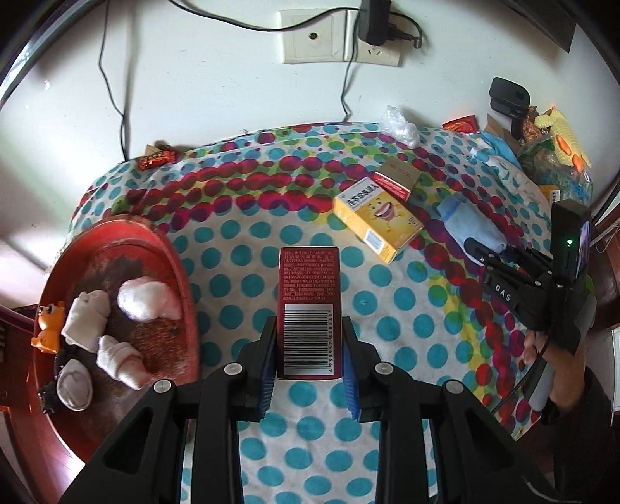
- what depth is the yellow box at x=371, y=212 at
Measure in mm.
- 230 millimeters
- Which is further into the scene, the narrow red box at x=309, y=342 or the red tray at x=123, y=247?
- The red tray
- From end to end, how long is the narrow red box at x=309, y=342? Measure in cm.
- 5.8 centimeters
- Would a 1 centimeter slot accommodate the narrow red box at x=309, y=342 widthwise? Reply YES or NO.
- NO
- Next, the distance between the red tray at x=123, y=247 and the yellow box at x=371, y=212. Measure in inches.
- 12.3 inches
